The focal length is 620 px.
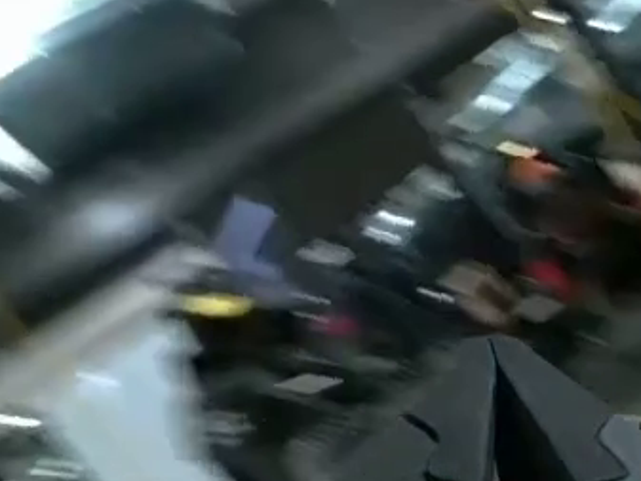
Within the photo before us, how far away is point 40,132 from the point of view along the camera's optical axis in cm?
315.0

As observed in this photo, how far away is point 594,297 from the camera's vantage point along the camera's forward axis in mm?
3058

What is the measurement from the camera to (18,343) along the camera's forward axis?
3254mm

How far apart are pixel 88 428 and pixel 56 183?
118.8cm

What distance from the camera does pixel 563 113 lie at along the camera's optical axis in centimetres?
311.5

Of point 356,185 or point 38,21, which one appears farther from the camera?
point 356,185

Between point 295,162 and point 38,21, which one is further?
point 295,162

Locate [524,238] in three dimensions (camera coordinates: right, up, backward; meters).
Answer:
(1.068, 0.012, -3.103)

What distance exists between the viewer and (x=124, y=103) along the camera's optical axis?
318.1 cm

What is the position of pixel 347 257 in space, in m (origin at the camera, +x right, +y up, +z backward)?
(0.150, -0.087, -3.168)

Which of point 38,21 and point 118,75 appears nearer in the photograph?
point 38,21

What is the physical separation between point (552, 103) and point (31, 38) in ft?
7.99

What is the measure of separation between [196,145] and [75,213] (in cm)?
67.1

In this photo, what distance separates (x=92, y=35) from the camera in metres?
3.16

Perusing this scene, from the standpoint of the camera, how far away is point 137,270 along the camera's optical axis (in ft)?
10.67

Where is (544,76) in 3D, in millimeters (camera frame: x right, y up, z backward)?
(1194, 875, -3144)

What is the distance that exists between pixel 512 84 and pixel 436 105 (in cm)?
42.4

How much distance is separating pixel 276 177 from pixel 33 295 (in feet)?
4.25

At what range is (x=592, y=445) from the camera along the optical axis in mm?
62

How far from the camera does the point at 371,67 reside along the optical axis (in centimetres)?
323.5

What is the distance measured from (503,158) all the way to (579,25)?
0.82 m
